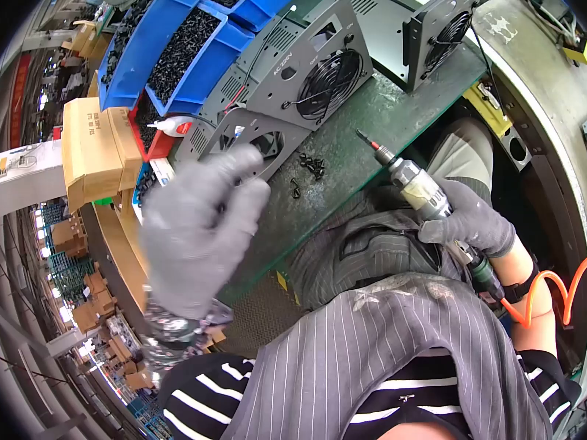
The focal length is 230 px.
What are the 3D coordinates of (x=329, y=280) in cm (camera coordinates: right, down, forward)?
(6.3, 10.6, 38.5)

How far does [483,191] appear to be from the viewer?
321mm

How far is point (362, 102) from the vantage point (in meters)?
0.256

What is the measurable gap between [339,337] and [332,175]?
0.200 m

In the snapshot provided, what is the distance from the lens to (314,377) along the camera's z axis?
16.3 cm

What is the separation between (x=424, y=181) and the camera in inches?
8.68

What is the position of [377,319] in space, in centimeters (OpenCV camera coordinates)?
(8.4, 9.9, 19.9)

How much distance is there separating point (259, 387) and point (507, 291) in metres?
0.327

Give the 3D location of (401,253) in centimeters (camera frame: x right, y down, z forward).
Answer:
(16.9, 5.1, 32.2)

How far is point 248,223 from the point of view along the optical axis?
0.514ft

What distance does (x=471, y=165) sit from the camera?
330 millimetres

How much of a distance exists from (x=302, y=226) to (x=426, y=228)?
0.177 metres

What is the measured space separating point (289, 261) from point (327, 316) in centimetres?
30.2

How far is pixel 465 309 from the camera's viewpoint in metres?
0.175

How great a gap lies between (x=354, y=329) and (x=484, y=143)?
0.443m

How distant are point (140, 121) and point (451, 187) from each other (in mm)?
609

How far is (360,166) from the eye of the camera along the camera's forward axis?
275mm

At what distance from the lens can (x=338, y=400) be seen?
14.4cm
